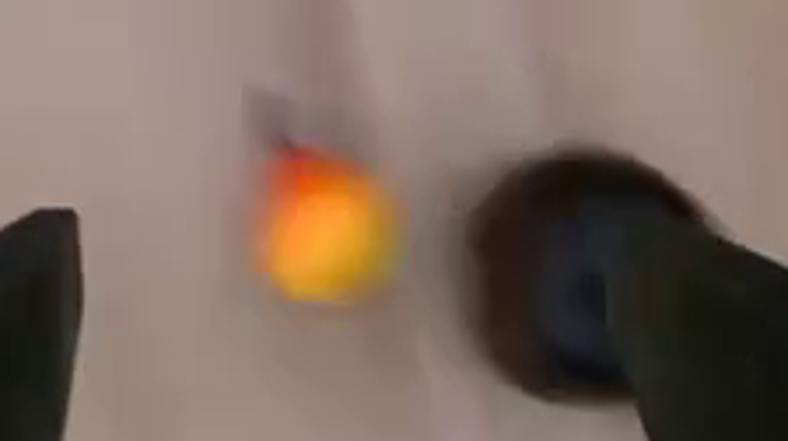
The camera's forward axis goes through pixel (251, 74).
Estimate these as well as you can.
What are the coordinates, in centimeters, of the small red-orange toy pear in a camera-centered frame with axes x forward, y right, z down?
[25.1, 1.8, 3.2]
